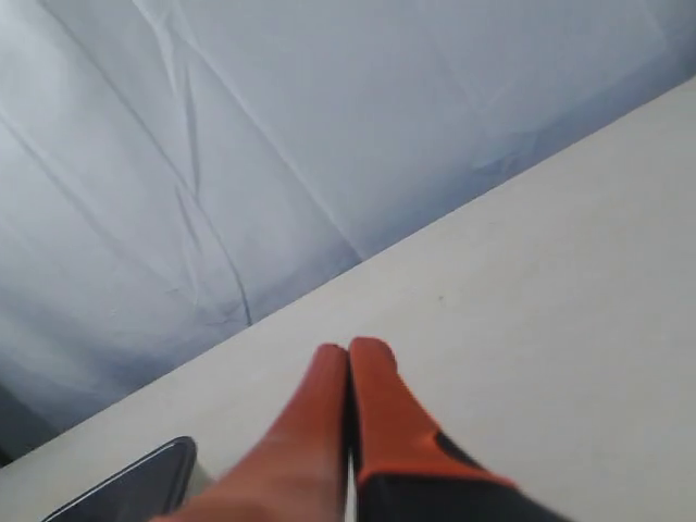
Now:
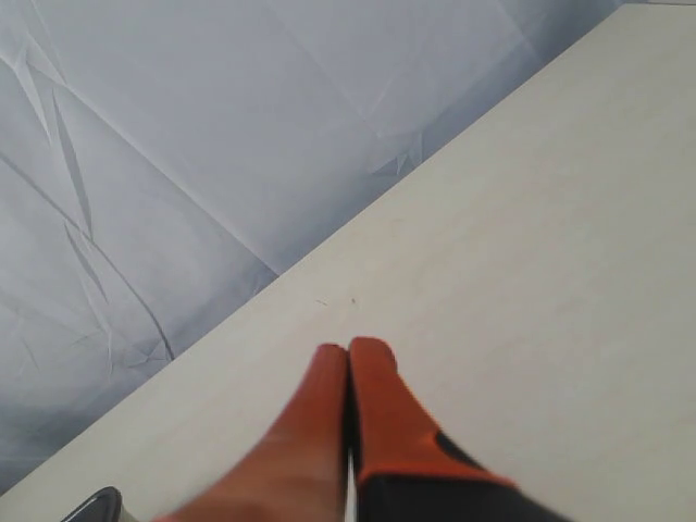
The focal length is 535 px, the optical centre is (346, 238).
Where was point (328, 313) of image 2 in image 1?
[413, 305]
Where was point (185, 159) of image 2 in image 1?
[293, 134]
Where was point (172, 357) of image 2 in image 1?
[249, 322]
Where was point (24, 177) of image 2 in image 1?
[146, 132]
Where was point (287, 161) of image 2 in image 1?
[391, 149]
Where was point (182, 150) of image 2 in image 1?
[292, 125]
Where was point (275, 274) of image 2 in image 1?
[360, 259]
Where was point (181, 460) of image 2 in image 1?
[251, 420]
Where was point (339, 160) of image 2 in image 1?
[443, 154]
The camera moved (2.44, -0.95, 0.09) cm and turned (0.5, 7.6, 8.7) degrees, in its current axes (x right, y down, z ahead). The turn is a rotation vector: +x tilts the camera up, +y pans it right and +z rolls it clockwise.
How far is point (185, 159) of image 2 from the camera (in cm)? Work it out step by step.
Same point in image 1: (293, 134)
Lens distortion: small
Corrected for the turn = (293, 134) rotated by (-0.5, -7.6, -8.7) degrees = (205, 151)
Parallax in x = 205 - 185 = 20 px
Pixels from centre = 205 - 346 = -141 px
Depth = (focal length * move right - pixels from centre * move ahead) / parallax = (535 * 2.44 - (-141) * 0.09) / 20 = (1305.4 - (-12.69)) / 20 = 1318.09 / 20 = 65.9 cm
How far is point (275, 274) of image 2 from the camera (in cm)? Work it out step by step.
Same point in image 1: (360, 259)
Lens distortion: small
Corrected for the turn = (360, 259) rotated by (-0.5, -7.6, -8.7) degrees = (292, 267)
Parallax in x = 292 - 275 = 17 px
Pixels from centre = 292 - 346 = -54 px
Depth = (focal length * move right - pixels from centre * move ahead) / parallax = (535 * 2.44 - (-54) * 0.09) / 17 = (1305.4 - (-4.86)) / 17 = 1310.26 / 17 = 77.1 cm
